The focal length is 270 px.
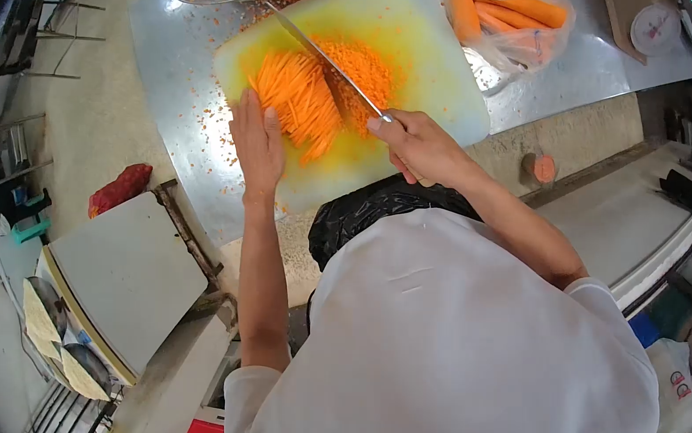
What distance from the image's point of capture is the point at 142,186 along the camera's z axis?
4.116 ft

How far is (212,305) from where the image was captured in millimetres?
1403

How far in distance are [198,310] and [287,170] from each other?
1.234 m

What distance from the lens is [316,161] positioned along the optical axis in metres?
0.437

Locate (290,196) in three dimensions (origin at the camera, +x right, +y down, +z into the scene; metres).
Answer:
(-0.096, -0.034, 0.465)

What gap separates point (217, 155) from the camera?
47.9 centimetres

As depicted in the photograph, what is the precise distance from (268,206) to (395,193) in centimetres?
18.9

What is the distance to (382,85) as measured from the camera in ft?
1.243

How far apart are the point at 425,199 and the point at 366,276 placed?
171 mm

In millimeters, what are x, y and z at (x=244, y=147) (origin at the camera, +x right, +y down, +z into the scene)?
(-152, -103, 377)

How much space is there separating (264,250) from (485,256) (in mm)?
284

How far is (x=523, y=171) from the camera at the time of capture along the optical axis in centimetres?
121.7

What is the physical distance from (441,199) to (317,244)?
243 mm

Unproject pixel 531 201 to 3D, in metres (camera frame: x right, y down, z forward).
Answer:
(0.998, -0.089, 1.212)

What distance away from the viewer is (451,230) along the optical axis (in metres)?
0.303

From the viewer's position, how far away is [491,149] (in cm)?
122.0

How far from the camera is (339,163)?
43.5 centimetres
